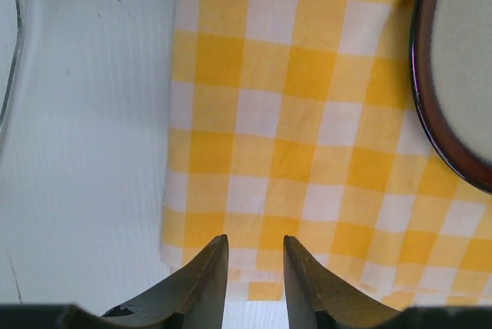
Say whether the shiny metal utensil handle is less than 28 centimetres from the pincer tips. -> yes
